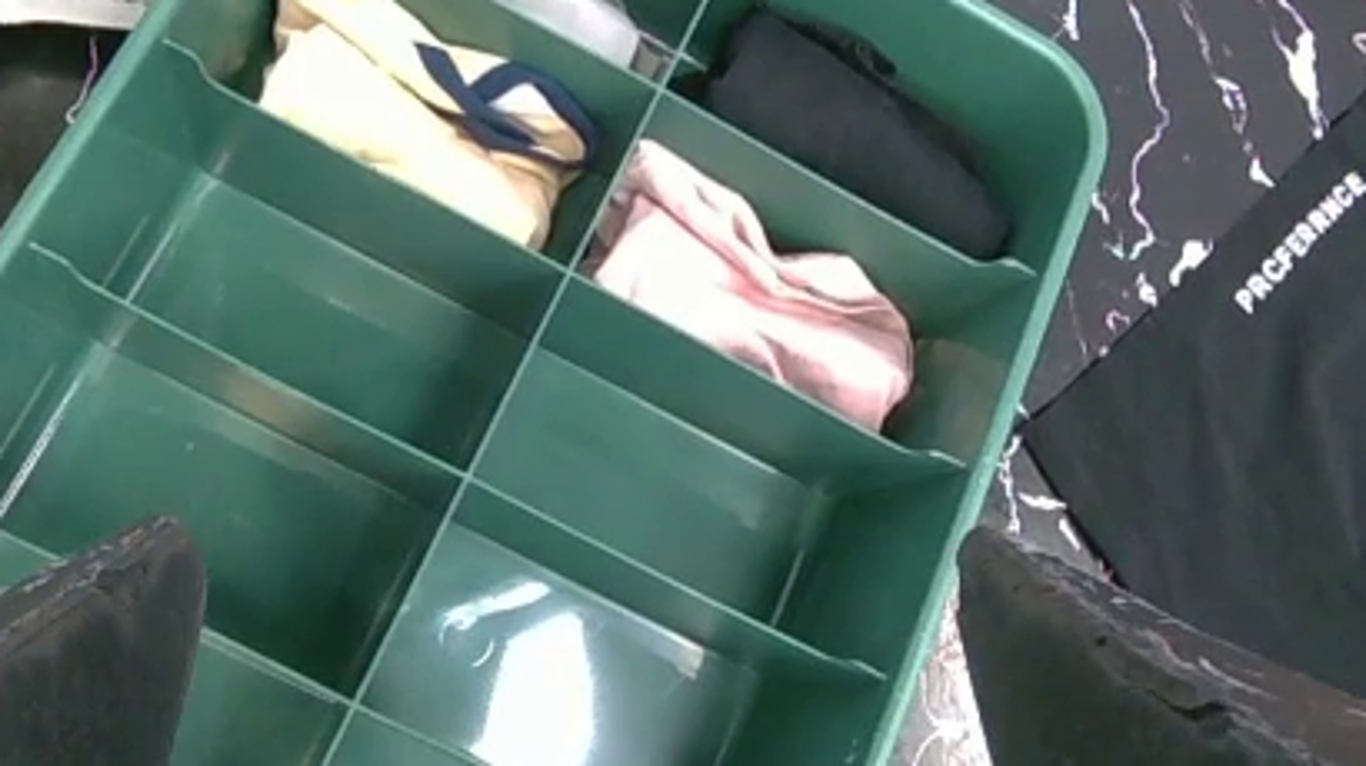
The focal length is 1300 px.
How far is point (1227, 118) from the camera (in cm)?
48.0
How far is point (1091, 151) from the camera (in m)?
0.358
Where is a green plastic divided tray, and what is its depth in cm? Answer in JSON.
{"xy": [578, 614], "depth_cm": 37.8}
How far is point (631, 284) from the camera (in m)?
0.363
